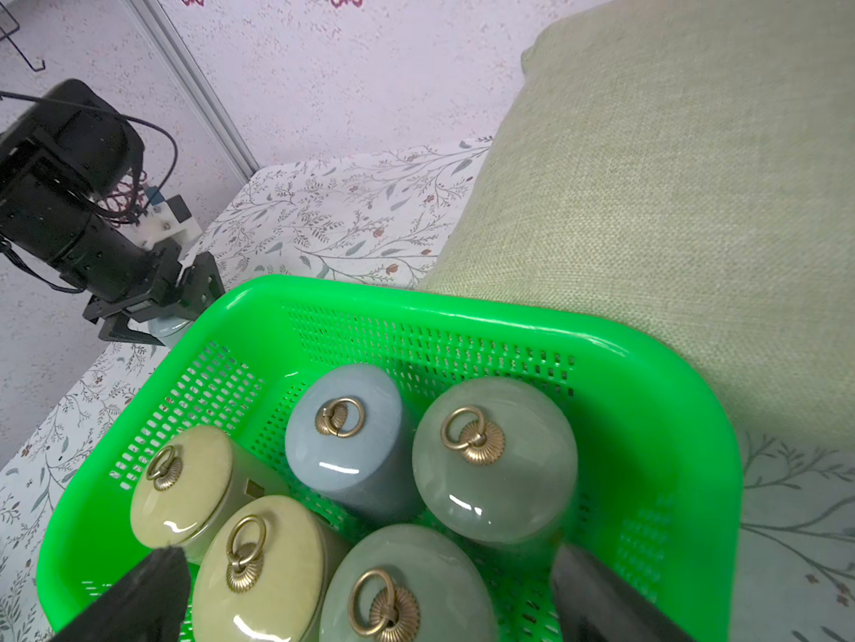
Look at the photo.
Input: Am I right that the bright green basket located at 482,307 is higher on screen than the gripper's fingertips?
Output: Yes.
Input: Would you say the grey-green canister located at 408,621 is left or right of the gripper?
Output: Easy: right.
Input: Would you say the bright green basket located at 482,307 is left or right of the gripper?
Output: Easy: right.
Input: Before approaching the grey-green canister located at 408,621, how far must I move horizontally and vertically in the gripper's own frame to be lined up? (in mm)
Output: The sideways and vertical offset from the gripper's axis to the grey-green canister located at 408,621 is 15 millimetres to the right and 77 millimetres down.
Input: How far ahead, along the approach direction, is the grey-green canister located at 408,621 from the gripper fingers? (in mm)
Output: 35 millimetres ahead.
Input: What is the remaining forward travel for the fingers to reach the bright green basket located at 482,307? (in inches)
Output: The bright green basket located at 482,307 is 6.4 inches ahead.
